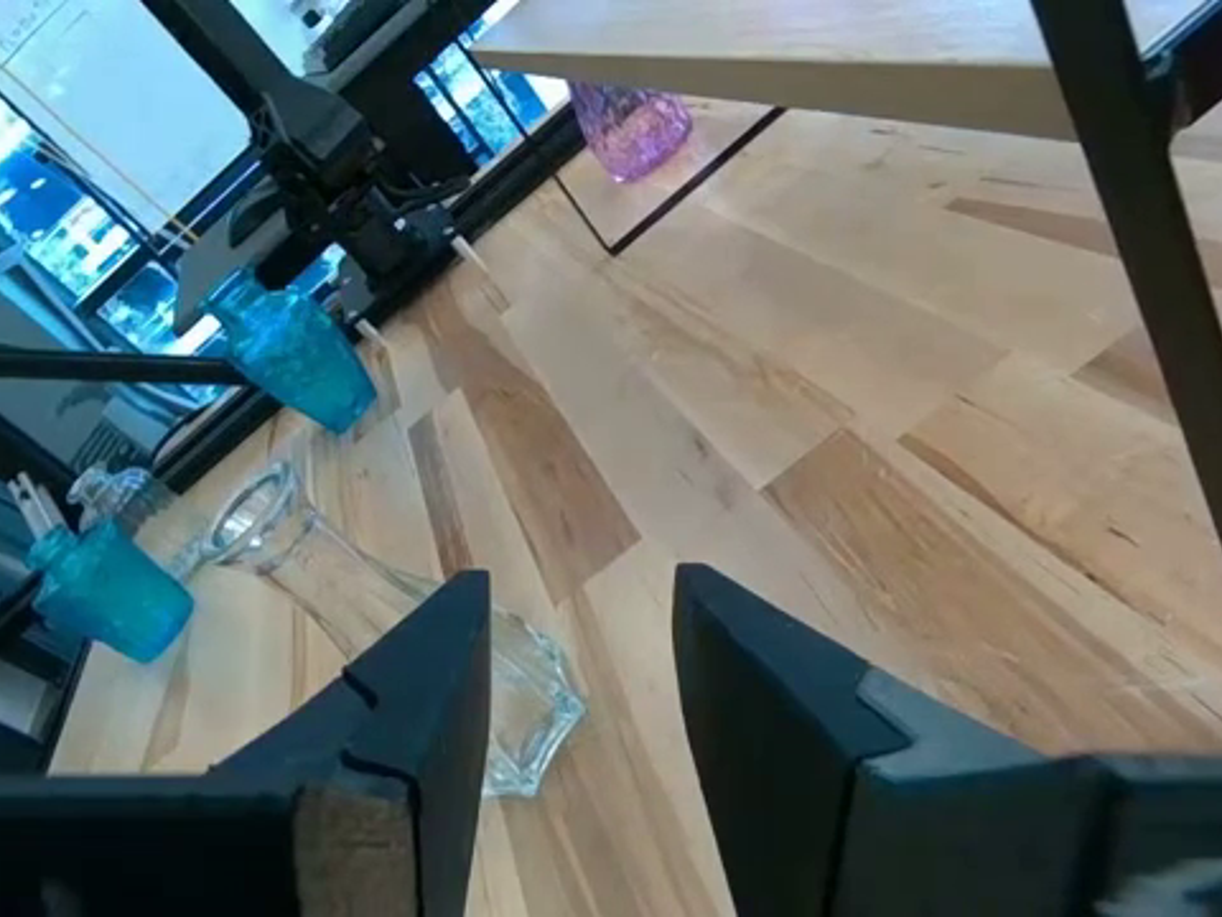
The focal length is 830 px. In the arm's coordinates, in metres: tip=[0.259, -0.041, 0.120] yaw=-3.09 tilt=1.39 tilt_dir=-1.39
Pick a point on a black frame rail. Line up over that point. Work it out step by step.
Black frame rail: pixel (1136, 90)
Spot straight below the gripper: below the image
Offset right in the image ≈ 0.084 m
Offset up in the image ≈ 0.018 m
Image right, in the arm's axes = (cos(yaw), sin(yaw)) = (cos(-3.09), sin(-3.09)) = (-0.999, -0.052)
Image up, in the arm's axes = (-sin(yaw), cos(yaw)) = (0.052, -0.999)
Move = offset right · image right + offset up · image up = 0.084 · (-0.999, -0.052) + 0.018 · (0.052, -0.999) = (-0.083, -0.022) m
Goal = tip + move = (0.259, -0.041) + (-0.083, -0.022) = (0.176, -0.063) m
Length of the move = √((-0.083)² + (-0.022)²) = 0.086 m
Lined up before moving (within 0.02 m)? 0.086 ≥ 0.02, so no
